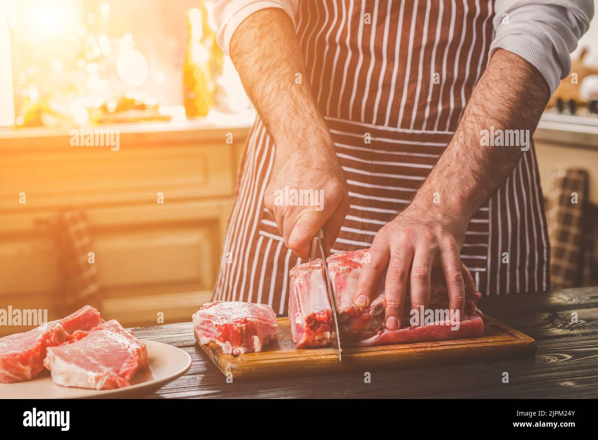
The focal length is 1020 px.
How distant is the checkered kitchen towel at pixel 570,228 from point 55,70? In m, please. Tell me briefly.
About 1.22 metres apart.
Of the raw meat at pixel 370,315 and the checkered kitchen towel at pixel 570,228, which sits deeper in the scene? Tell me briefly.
The checkered kitchen towel is further.
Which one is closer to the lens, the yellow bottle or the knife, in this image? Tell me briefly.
The knife is nearer the lens.
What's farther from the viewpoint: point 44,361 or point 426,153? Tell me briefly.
It's point 426,153.
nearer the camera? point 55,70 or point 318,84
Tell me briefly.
The nearer one is point 318,84.
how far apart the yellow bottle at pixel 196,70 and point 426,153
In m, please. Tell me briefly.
About 1.07 metres.
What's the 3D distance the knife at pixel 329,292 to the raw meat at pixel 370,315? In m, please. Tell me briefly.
It's about 0.05 metres.
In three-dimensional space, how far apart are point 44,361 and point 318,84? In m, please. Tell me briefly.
Roughly 0.58 metres in a straight line.
